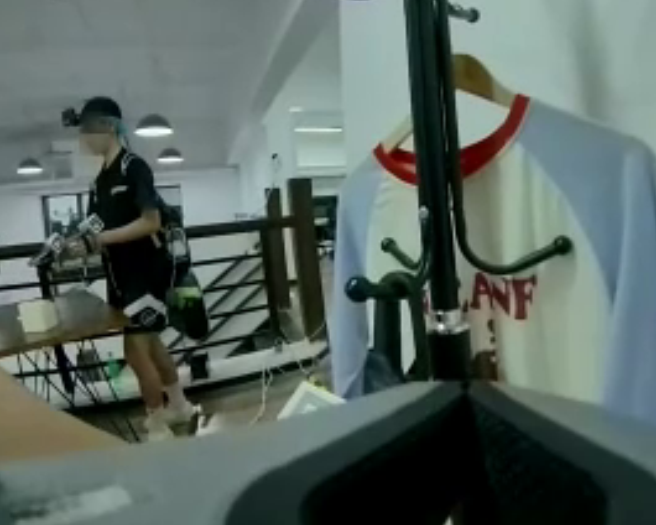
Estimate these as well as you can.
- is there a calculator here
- No
- Where in the image can you see a coat rack? It may not be in the frame, in which case answer 'can't see it'.
- column 424, row 55
